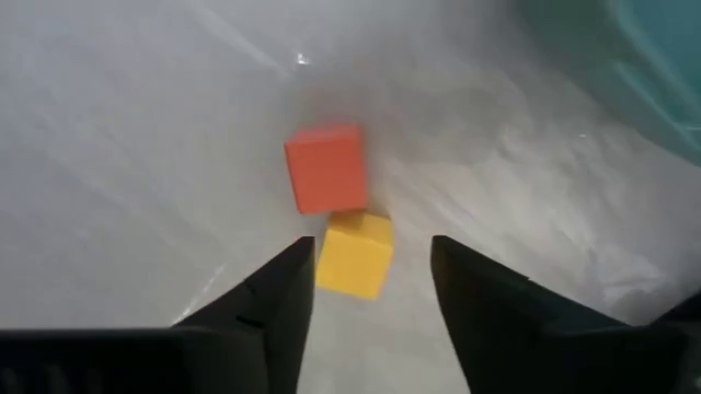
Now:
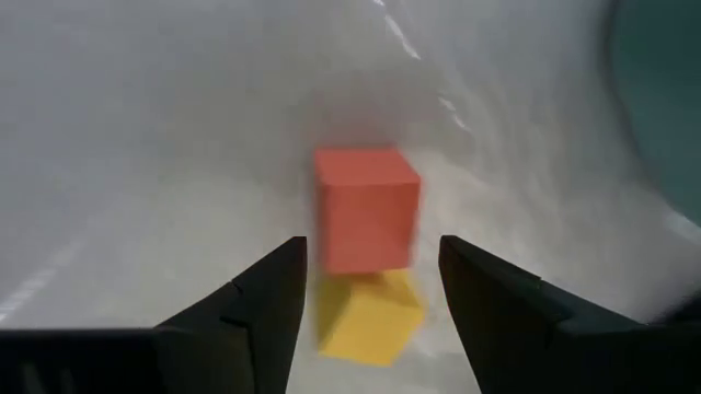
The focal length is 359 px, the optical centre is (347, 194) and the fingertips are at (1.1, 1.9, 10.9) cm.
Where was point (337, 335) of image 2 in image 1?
[321, 264]
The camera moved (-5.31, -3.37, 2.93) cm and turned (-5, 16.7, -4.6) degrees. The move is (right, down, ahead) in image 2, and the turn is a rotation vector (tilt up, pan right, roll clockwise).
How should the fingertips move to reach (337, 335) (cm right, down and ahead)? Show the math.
In image 1: (321, 264)
Lens distortion: small
With the camera's turn undone = (321, 264) rotated by (5, -16.7, 4.6) degrees = (207, 229)
Parallax in x = 207 − 337 = -130 px
Pixels from centre = 207 − 347 = -140 px
Depth = (focal length × move right − pixels from centre × move ahead) ÷ parallax = (359 × (-5.31) − (-140) × 2.93) ÷ (-130) = (-1906.29 − (-410.2)) ÷ (-130) = -1496.09 ÷ (-130) = 11.5 cm
Right of the camera = (x − centre x) × depth ÷ focal length = (337 − 347) × 11.5 ÷ 359 = -0.3 cm
Down from the camera = (y − centre y) × depth ÷ focal length = (335 − 194) × 11.5 ÷ 359 = 4.5 cm
Offset = (right, down, depth) − fingertips = (-0.3, 4.5, 11.5) − (1.1, 1.9, 10.9) = (-1.4, 2.6, 0.6) cm
Between the fingers? no
